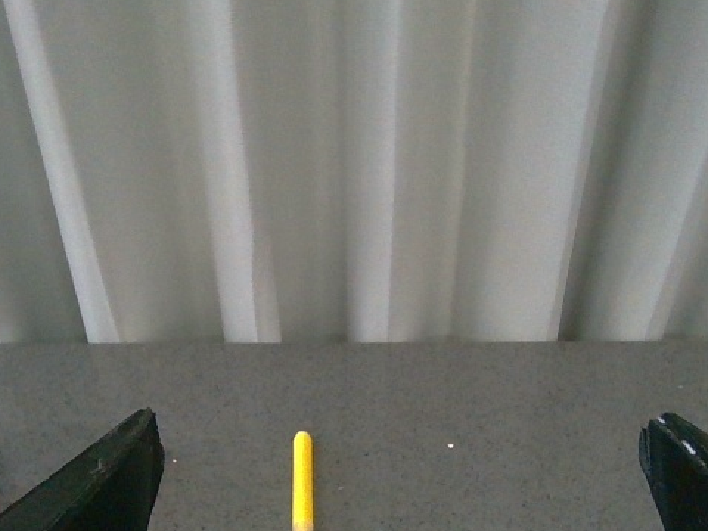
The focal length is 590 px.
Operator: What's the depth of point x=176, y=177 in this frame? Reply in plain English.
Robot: Point x=176, y=177 lies at roughly 614 mm from the camera.
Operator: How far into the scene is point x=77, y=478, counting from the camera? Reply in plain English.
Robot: Along the camera's viewing axis, point x=77, y=478 is 77 mm out.
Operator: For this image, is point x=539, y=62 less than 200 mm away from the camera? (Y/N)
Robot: N
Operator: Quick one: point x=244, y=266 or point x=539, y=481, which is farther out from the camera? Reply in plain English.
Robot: Of point x=539, y=481 and point x=244, y=266, the more distant from the viewpoint is point x=244, y=266.
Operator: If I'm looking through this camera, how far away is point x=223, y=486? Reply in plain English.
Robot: Along the camera's viewing axis, point x=223, y=486 is 451 mm out.
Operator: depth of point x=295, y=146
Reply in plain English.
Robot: Relative to the camera, point x=295, y=146 sits at a depth of 587 mm.
